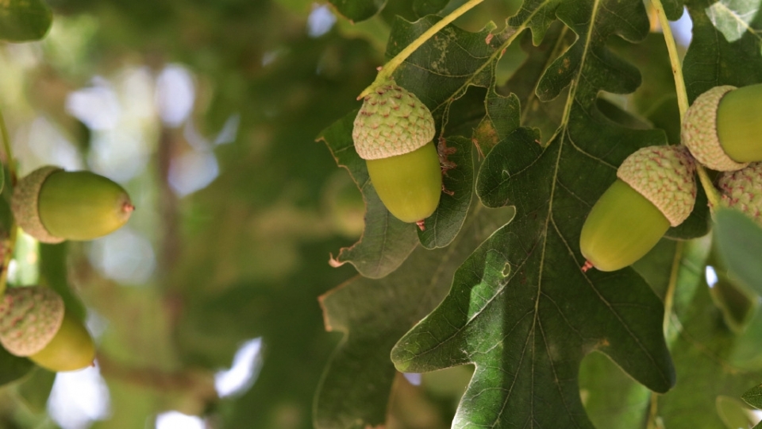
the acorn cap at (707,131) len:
16 millimeters
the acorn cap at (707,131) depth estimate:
227 millimeters
